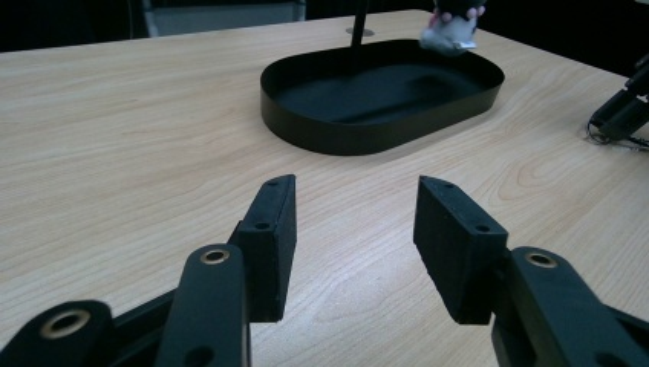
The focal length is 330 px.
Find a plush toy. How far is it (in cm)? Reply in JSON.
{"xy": [447, 34], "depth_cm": 36.8}
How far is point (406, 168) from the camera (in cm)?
27.4
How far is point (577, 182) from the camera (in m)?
0.280
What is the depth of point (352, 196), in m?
0.244
